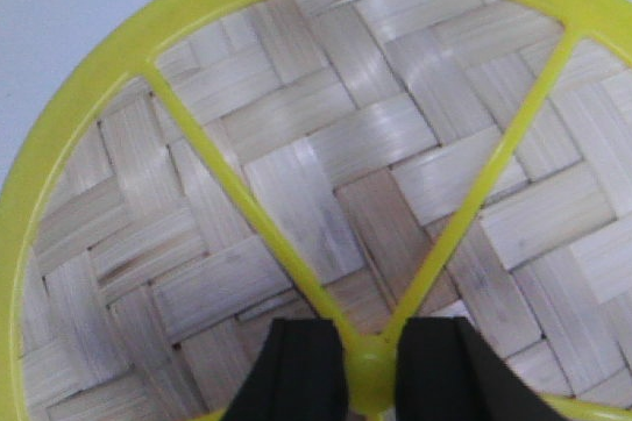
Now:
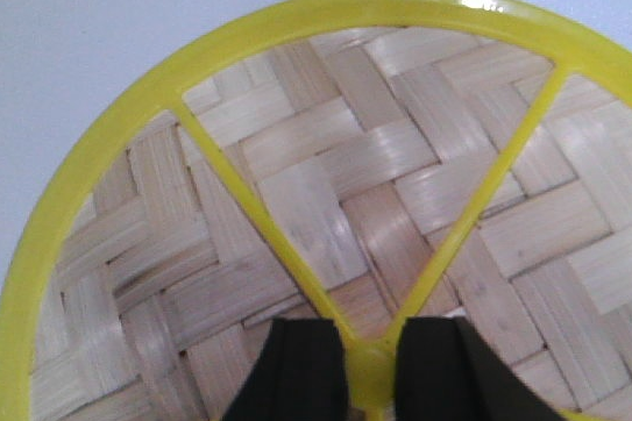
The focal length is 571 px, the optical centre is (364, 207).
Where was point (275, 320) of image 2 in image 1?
on the gripper
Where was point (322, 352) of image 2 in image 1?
on the gripper
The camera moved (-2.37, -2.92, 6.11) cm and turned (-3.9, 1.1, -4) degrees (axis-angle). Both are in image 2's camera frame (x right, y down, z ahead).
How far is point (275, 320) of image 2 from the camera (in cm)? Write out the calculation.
Match in image 1: it moves with the camera, so can't triangulate
Estimated depth ≈ 11.0 cm
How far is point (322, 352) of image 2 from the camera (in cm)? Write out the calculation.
Match in image 1: it moves with the camera, so can't triangulate
Estimated depth ≈ 10.0 cm
